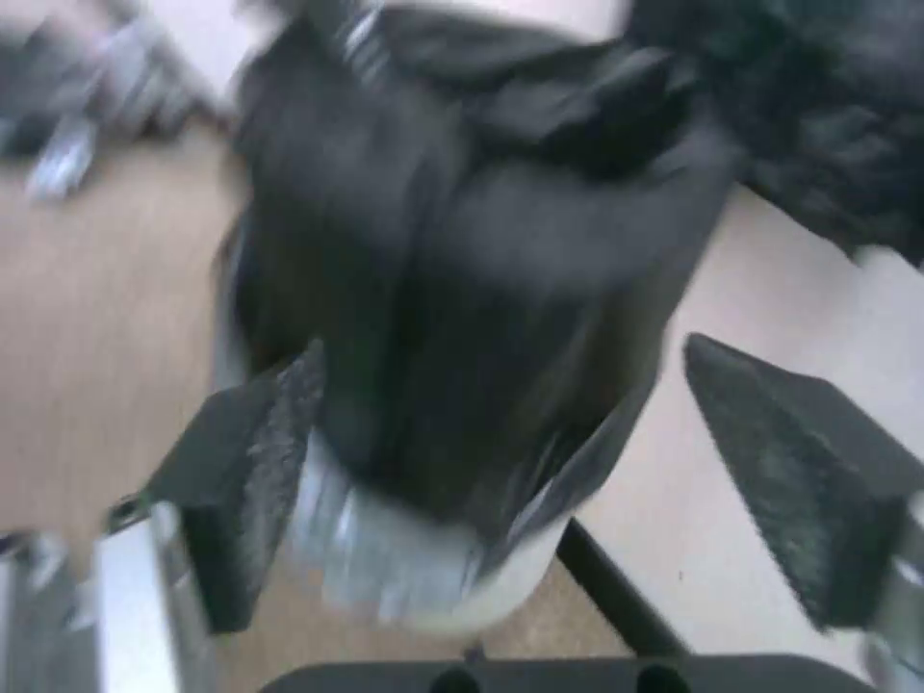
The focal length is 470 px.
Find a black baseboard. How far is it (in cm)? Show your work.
Pixel: (611, 590)
Endpoints: (602, 611), (632, 585)
Apparent span = sqrt((632 - 602)^2 + (611 - 585)^2) = 40 px
True span ≈ 4.8 cm
Distance = focal length * true span / apparent span = 470 * 4.8 / 40 = 56.4 cm
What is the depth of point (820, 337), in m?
0.407
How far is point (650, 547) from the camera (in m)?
0.552
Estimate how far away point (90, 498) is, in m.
0.481
